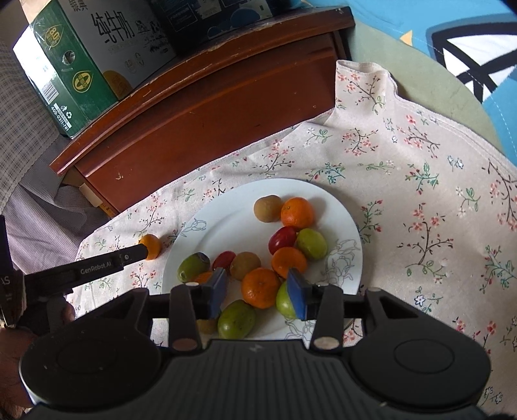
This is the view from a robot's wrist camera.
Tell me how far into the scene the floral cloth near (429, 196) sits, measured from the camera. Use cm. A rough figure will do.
20 centimetres, roughly.
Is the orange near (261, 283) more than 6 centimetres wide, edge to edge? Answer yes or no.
No
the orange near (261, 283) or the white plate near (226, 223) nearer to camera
the orange
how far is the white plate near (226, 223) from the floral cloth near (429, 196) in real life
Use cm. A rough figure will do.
My estimate is 23 centimetres.
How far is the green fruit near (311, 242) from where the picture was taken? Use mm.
That's 200 millimetres.
